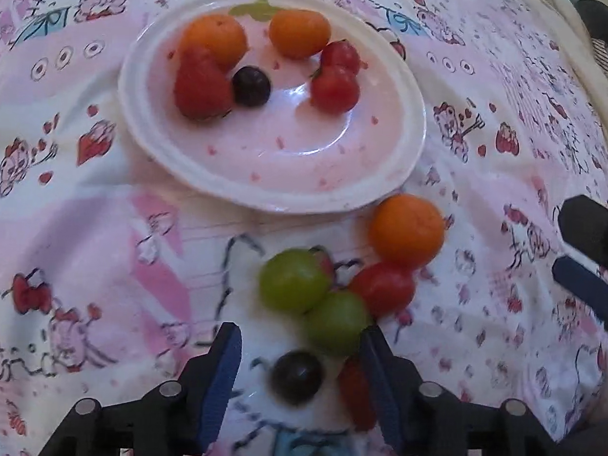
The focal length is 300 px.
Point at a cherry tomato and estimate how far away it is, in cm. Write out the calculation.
Location: (386, 286)
Edge pixels: (367, 266), (404, 308)
Span in pixels = √((404 - 367)² + (308 - 266)²) = 56 px
Actual span ≈ 3.0 cm
Depth = focal length × actual span / span in pixels = 300 × 3.0 / 56 = 16.1 cm
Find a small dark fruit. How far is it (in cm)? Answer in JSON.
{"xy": [250, 81], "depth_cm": 15.8}
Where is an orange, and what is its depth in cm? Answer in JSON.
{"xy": [408, 227], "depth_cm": 14.8}
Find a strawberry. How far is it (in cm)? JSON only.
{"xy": [201, 88], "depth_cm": 13.7}
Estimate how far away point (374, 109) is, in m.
0.196
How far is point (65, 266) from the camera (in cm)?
11.4
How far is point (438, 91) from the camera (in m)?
0.206
